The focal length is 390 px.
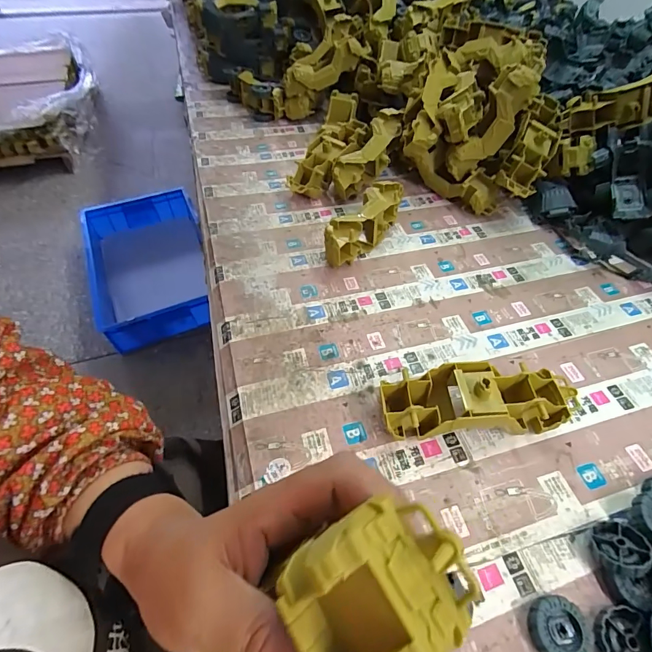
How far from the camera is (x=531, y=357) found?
0.430 metres

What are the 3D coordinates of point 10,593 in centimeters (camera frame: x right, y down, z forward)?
(-15.6, 13.2, 21.4)

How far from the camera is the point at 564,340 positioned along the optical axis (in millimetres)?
446

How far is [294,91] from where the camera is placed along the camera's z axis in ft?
2.474

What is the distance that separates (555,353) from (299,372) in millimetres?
286

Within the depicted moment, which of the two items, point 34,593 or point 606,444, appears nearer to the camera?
point 34,593

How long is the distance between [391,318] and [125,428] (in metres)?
0.294

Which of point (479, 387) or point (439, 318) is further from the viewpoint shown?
point (439, 318)

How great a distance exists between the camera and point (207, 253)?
55.2 cm

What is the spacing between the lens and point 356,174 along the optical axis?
1.928 ft

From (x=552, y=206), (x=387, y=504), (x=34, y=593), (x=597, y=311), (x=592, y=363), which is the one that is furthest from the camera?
(x=552, y=206)

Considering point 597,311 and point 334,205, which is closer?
point 597,311

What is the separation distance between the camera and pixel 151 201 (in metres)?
1.632

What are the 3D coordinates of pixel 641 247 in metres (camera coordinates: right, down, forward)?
(0.444, -0.111, 0.525)

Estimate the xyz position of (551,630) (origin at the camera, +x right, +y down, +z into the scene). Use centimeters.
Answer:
(15.6, 20.9, 27.8)

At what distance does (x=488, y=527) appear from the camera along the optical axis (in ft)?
1.066

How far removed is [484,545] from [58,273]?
1757 millimetres

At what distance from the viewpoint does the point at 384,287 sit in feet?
1.639

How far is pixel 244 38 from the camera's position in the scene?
86.3 centimetres

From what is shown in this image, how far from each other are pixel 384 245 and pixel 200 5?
2.308 feet

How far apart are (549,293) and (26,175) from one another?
7.702ft

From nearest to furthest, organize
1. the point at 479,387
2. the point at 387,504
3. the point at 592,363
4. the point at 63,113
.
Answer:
the point at 387,504 → the point at 479,387 → the point at 592,363 → the point at 63,113
